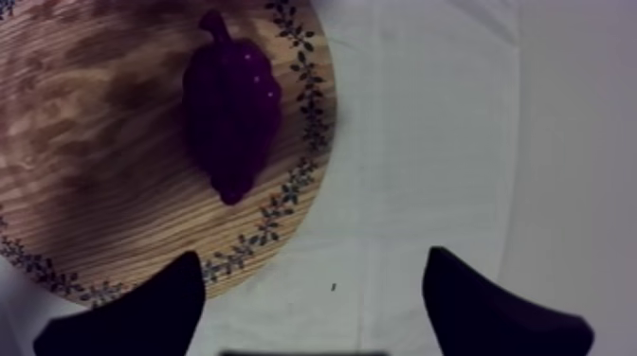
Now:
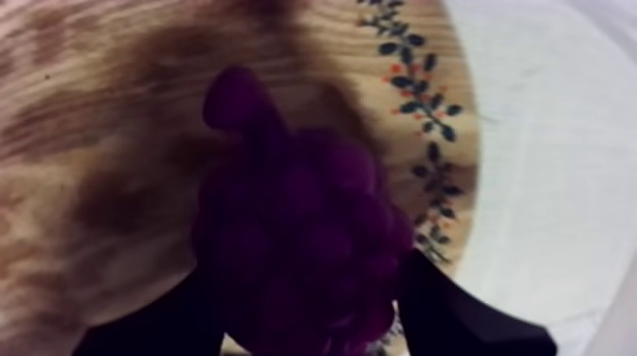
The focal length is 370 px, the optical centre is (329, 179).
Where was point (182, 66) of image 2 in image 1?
[171, 17]
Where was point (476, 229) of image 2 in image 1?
[342, 110]
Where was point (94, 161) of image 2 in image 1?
[121, 66]
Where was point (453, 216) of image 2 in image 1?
[320, 94]
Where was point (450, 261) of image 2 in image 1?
[325, 125]
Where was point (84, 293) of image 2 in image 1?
[101, 153]
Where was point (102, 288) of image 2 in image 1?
[113, 148]
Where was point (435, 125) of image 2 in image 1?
[300, 42]
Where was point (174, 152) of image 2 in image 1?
[165, 60]
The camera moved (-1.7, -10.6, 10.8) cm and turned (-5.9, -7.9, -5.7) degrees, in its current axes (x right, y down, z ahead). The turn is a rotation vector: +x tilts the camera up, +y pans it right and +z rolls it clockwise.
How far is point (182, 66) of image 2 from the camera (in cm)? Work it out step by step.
In image 1: (171, 17)
Lens distortion: too large to triangulate
Depth by eye ≈ 11.4 cm
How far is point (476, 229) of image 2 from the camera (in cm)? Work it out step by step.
In image 1: (342, 110)
Lens distortion: too large to triangulate
Depth by eye ≈ 17.3 cm
